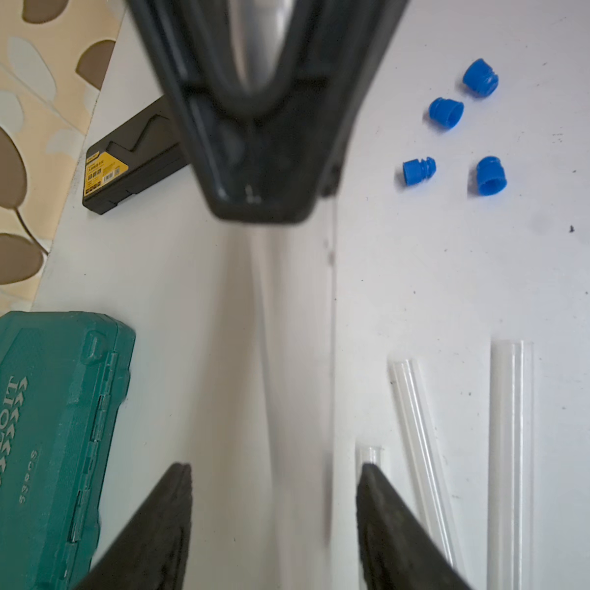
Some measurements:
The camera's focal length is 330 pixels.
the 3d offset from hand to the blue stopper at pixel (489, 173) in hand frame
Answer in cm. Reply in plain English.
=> The move is 13.7 centimetres to the right, 5.8 centimetres up and 15.7 centimetres forward.
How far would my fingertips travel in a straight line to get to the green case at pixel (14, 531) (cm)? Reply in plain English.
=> The gap is 29.8 centimetres.
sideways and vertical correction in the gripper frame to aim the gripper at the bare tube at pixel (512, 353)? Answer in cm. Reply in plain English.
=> In the end effector's frame, pointing the fingers straight at the bare tube at pixel (512, 353) calls for a shift of 13.7 centimetres to the right and 2.6 centimetres down.
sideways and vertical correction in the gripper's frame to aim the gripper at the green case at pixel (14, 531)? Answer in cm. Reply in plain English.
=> To center the green case at pixel (14, 531) on the tool axis, the gripper moves 20.9 centimetres to the left and 19.1 centimetres down.
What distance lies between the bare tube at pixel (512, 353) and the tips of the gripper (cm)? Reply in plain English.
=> My estimate: 16.8 centimetres.
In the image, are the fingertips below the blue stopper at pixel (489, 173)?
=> Yes.
